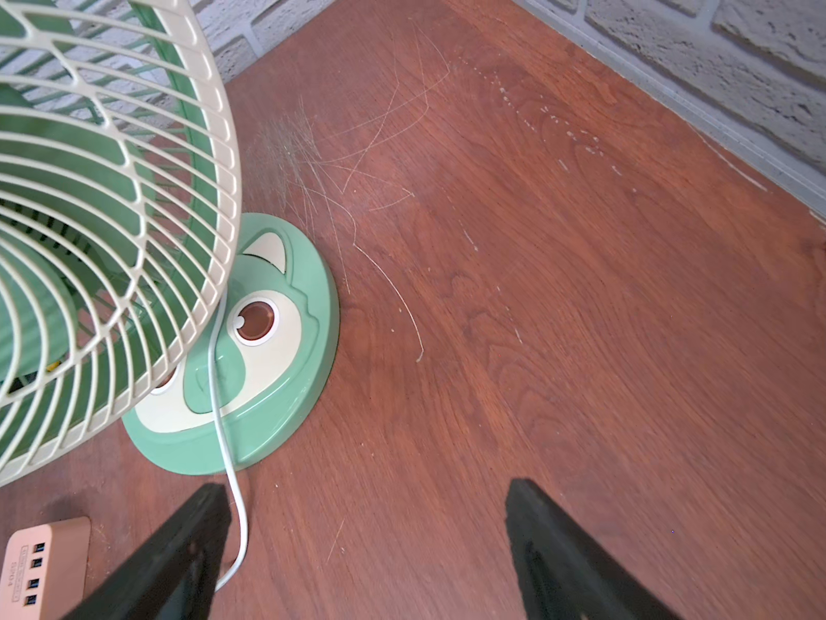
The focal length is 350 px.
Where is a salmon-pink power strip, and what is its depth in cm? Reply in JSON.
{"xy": [42, 579], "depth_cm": 26.5}
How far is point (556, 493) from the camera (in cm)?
20.9
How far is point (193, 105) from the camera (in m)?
0.157
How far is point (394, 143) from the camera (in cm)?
34.6
